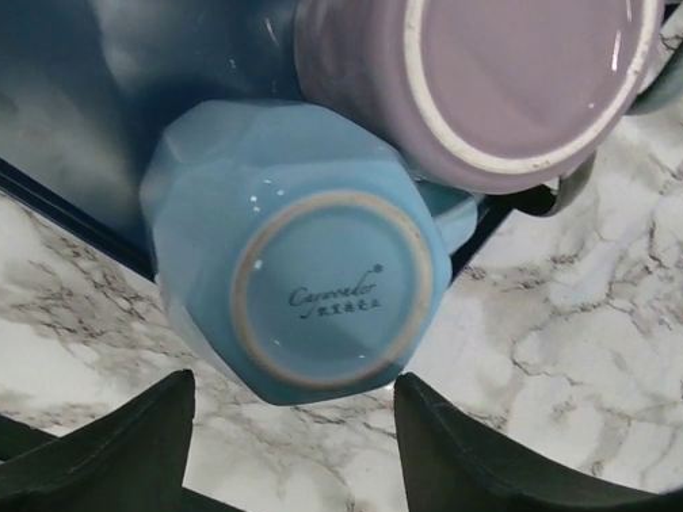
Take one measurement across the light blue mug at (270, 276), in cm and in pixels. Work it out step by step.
Physical size ≈ 6.5 cm
Opposite edges: (221, 369), (352, 123)
Size in the image = √((352 − 221)² + (369 − 123)²) = 279 px
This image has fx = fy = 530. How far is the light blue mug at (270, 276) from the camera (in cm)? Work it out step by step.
Depth = focal length × physical size / size in the image = 530 × 6.5 / 279 = 12.3 cm
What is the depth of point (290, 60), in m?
0.20
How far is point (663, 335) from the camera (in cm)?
30.2
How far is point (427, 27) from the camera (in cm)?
12.6
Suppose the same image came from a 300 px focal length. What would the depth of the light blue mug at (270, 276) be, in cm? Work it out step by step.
Depth = focal length × physical size / size in the image = 300 × 6.5 / 279 = 7.0 cm
